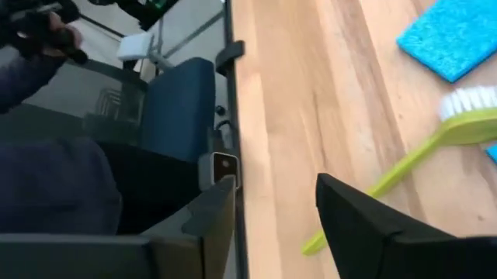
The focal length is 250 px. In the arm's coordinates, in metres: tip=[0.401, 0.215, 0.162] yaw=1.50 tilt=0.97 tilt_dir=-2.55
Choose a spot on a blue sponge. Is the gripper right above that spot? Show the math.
Blue sponge: pixel (449, 39)
Where the gripper would land: (379, 206)
Offset right in the picture ≈ 0.077 m
Offset up in the picture ≈ 0.122 m
Picture right, in the arm's axes = (cos(yaw), sin(yaw)) = (cos(1.50), sin(1.50)) = (0.071, 0.997)
Picture up, in the arm's axes = (-sin(yaw), cos(yaw)) = (-0.997, 0.071)
Move = offset right * picture right + offset up * picture up = 0.077 * (0.071, 0.997) + 0.122 * (-0.997, 0.071) = (-0.116, 0.085) m
Target = tip + move = (0.401, 0.215) + (-0.116, 0.085) = (0.285, 0.300) m
Length of the move = sqrt((-0.116)^2 + 0.085^2) = 0.144 m
Lined up (within 0.02 m)? 0.144 >= 0.02, so no
